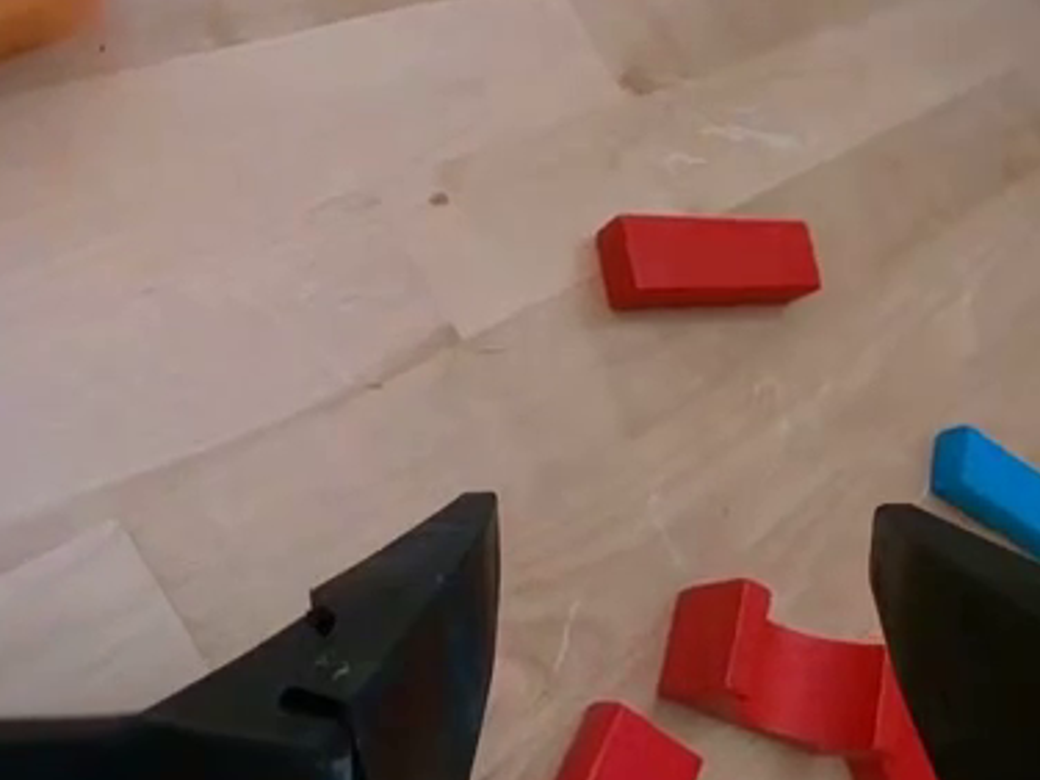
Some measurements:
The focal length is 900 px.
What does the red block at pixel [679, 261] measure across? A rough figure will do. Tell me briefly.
Close to 3 cm.
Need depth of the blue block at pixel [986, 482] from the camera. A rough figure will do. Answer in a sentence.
The camera is 32 cm from the blue block at pixel [986, 482].
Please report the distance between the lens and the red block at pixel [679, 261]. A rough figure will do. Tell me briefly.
27 cm, roughly.
